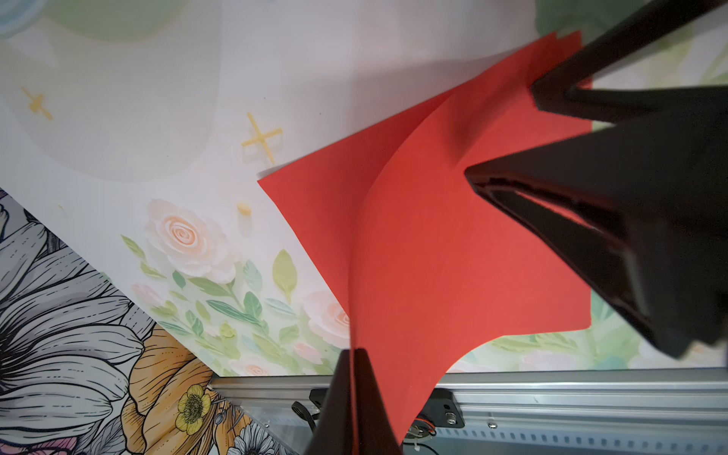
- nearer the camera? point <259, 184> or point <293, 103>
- Point <293, 103>, it seems.
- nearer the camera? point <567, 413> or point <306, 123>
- Point <306, 123>, it seems.
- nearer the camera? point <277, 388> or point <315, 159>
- Point <315, 159>, it seems.
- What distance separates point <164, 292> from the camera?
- Point <164, 292> sits about 31.2 cm away.
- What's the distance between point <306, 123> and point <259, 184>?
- Around 6.0 cm, point to point.
